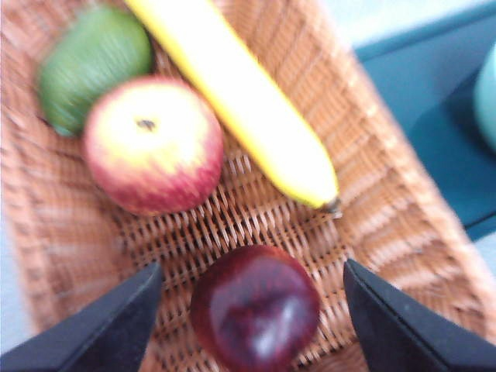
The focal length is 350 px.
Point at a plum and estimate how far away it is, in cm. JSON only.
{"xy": [256, 305], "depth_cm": 14.9}
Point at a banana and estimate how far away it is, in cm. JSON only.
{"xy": [236, 96], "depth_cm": 20.4}
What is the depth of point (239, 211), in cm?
22.7
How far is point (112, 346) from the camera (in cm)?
8.9
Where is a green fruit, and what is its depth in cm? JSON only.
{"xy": [94, 64], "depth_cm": 19.7}
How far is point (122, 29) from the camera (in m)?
0.205
